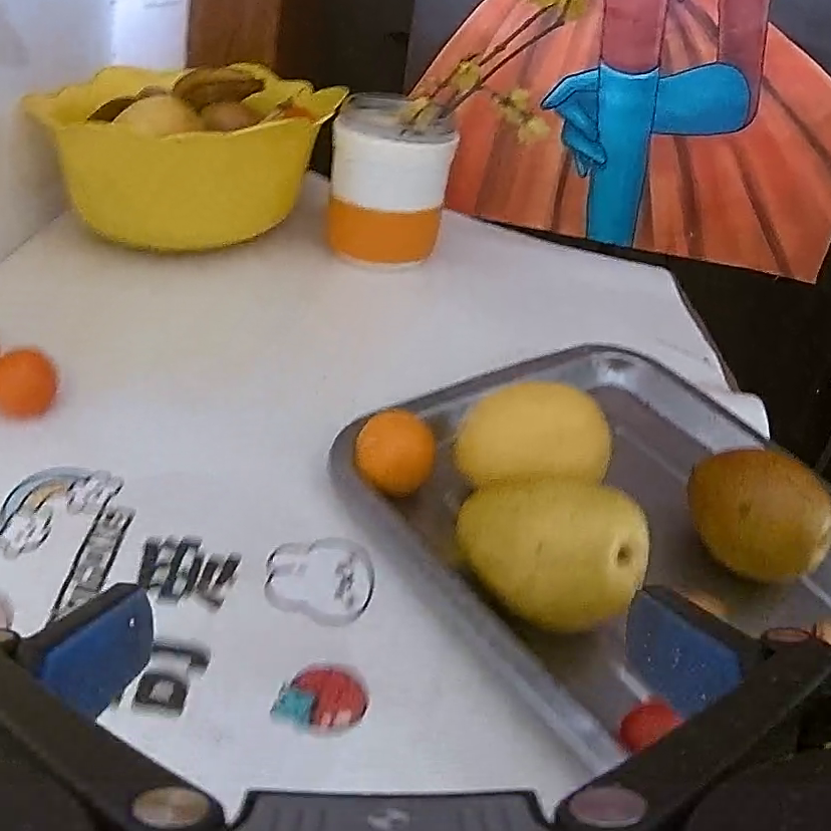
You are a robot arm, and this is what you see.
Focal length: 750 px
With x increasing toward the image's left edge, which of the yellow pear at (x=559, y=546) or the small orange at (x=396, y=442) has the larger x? the small orange
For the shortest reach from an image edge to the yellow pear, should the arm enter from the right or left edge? right
